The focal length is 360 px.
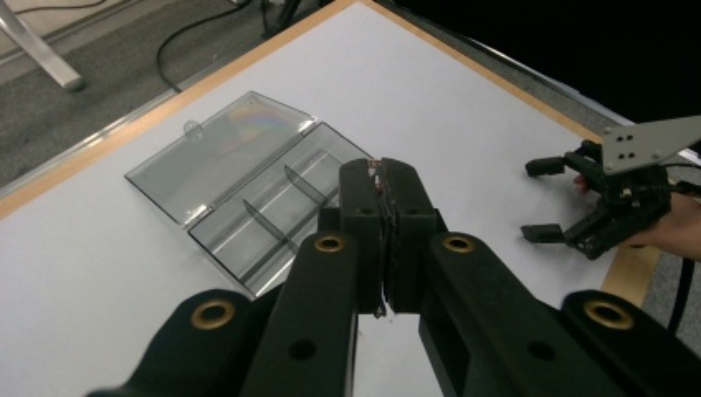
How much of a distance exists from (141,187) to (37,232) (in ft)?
0.332

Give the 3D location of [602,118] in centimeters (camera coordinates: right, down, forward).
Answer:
(97.6, -31.2, 137.9)

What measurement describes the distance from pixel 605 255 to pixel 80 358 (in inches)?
21.08

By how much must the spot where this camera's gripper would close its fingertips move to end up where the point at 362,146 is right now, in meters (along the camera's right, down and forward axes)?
(0.010, -0.060, 0.338)

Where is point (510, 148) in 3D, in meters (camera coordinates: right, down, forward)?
(0.209, -0.067, 0.469)

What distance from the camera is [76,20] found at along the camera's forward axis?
1.397 metres

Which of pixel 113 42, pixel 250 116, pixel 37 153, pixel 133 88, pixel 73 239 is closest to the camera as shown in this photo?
pixel 73 239

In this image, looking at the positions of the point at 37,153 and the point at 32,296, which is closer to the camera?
the point at 32,296

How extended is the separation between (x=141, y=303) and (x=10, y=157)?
117.3cm

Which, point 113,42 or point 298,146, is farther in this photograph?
point 113,42

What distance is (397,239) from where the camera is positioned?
87mm

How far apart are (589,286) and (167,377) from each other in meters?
0.446

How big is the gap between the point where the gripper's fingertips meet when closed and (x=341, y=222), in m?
0.024

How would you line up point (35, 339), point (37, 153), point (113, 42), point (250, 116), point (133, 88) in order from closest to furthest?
1. point (35, 339)
2. point (250, 116)
3. point (37, 153)
4. point (133, 88)
5. point (113, 42)

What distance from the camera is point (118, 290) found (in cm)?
32.9

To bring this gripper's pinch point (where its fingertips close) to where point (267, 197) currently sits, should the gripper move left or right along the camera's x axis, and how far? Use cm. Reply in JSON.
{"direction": "left", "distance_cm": 9.5}

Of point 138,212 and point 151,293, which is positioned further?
point 138,212

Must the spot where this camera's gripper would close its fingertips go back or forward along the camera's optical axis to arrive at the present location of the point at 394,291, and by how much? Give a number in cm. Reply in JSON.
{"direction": "back", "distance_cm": 1.8}

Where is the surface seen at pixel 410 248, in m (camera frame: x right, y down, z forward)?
(0.015, 0.012, 0.087)

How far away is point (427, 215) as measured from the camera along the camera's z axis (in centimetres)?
8.6

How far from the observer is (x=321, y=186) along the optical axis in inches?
16.01

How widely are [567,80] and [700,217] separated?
123.9 cm

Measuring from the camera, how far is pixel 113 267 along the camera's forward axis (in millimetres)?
340

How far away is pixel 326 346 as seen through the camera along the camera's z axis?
52mm

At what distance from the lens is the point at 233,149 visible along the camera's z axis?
418 mm

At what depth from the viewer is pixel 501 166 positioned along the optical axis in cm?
45.3

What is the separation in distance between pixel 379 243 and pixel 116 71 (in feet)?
5.212
